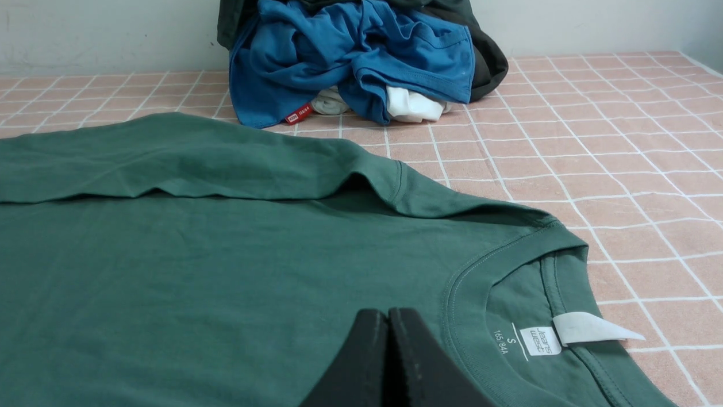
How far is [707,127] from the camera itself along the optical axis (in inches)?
20.65

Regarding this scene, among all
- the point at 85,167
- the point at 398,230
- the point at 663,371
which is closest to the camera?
the point at 663,371

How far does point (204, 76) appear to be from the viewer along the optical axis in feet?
2.307

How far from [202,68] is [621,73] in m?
0.554

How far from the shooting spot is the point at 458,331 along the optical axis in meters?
0.317

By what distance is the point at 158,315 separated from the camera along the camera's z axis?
0.338 metres

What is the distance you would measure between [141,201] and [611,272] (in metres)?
0.373

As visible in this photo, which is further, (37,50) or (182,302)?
(37,50)

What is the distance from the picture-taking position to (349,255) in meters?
0.384

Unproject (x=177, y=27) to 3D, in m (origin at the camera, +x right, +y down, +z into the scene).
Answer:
(-0.244, -0.233, 0.703)

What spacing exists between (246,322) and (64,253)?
164 mm

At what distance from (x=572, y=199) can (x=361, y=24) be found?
0.271 metres

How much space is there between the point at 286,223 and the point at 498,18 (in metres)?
0.456

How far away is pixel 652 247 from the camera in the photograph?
0.376m

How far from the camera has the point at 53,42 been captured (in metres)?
0.715

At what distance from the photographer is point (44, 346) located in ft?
1.043

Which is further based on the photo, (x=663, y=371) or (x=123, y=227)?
(x=123, y=227)

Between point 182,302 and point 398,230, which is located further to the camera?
point 398,230

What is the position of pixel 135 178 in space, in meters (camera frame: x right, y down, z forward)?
(-0.196, -0.022, 0.457)

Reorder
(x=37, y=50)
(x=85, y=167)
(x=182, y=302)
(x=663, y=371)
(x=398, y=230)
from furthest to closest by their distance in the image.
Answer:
(x=37, y=50) > (x=85, y=167) > (x=398, y=230) > (x=182, y=302) > (x=663, y=371)

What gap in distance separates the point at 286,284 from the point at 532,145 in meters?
0.290

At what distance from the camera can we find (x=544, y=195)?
438mm

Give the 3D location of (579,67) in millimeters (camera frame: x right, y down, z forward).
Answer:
(284, -177, 681)
